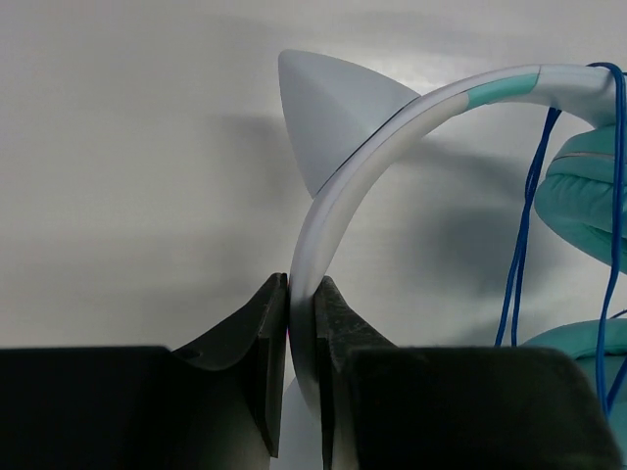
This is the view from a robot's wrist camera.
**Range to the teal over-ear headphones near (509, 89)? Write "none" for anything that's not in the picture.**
About 4.5 in

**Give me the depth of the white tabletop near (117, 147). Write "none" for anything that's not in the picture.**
About 7.1 in

